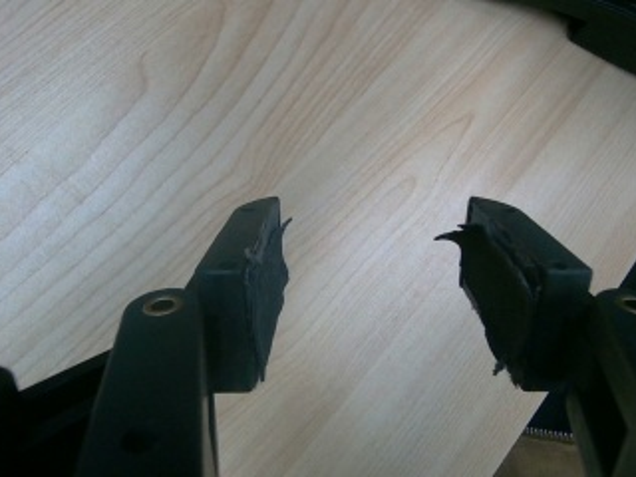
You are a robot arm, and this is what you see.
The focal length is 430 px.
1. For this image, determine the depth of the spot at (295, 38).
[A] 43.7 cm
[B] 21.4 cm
[B]
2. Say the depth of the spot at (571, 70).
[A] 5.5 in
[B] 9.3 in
[B]
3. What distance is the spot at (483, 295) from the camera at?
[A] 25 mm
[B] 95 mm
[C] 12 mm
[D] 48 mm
[B]
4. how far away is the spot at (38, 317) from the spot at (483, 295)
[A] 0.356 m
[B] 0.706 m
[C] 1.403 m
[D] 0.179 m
[D]
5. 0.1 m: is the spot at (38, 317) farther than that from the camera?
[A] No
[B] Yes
[B]
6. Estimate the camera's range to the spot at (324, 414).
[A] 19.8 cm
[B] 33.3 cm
[A]
